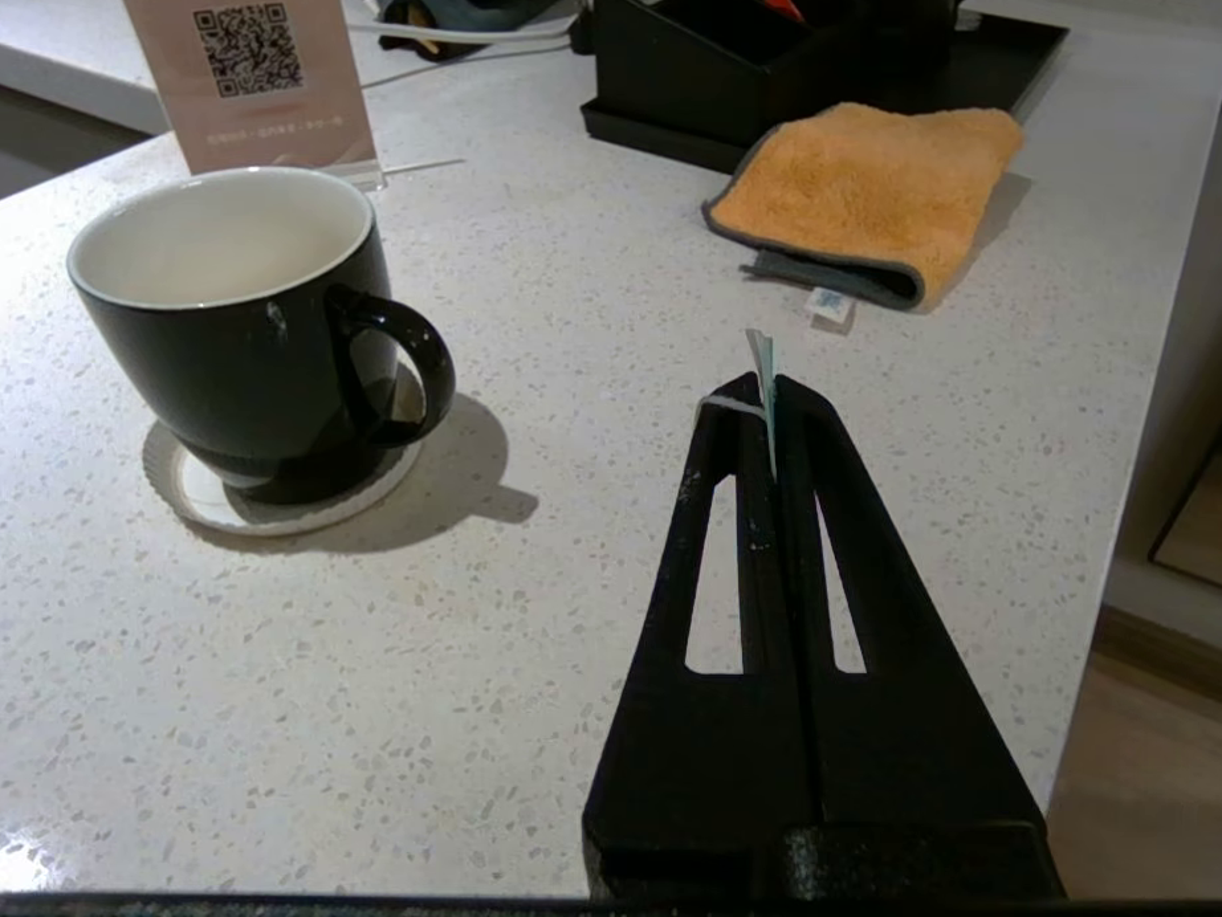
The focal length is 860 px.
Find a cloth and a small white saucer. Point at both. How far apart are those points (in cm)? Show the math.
Cloth: pixel (858, 192), depth ~ 46.6 cm
Small white saucer: pixel (204, 501), depth ~ 31.7 cm
Difference in the image plane ~ 31.4 cm
Depth difference = 46.6 - 31.7 = 14.9 cm
Total distance = sqrt(difference in the image plane**2 + depth difference**2) = sqrt(31.4**2 + 14.9**2) = 34.8 cm
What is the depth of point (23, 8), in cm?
72.1
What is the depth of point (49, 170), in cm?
79.0
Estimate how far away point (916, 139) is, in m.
0.49
